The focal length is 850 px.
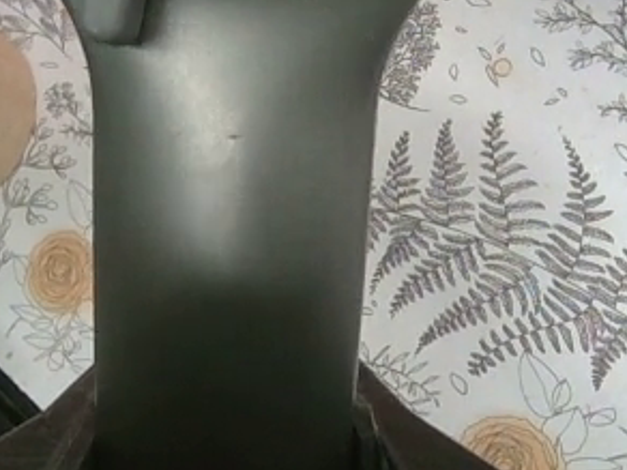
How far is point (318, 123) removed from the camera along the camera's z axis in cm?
9.4

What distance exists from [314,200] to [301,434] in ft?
0.095

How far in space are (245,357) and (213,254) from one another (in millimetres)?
13

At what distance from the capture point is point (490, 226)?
34.2cm

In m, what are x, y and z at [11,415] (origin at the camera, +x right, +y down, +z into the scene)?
(-0.142, 0.085, 0.384)

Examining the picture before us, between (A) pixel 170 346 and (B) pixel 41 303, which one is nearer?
(A) pixel 170 346

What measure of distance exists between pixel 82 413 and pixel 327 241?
1.53 inches

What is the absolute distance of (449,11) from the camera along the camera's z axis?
36.4 cm

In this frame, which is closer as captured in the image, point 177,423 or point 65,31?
point 177,423

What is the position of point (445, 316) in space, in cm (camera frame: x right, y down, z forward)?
(5.2, 3.2, 34.0)

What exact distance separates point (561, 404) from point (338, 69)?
10.22 inches

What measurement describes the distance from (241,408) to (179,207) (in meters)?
0.025

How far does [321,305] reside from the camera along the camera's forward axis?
0.100m

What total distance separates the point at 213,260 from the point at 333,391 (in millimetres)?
23

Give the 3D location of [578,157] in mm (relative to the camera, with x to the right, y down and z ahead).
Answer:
(102, -30, 338)

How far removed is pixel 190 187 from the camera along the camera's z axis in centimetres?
9.4

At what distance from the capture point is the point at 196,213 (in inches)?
3.72

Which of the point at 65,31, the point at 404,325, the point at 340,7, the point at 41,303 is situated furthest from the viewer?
the point at 65,31

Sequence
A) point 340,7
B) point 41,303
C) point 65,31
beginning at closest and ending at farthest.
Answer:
point 340,7 → point 41,303 → point 65,31

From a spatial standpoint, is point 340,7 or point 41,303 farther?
point 41,303

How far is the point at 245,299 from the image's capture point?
97 millimetres

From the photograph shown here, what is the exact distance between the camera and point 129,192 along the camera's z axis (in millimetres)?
96

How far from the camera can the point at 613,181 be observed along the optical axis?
33.3 centimetres
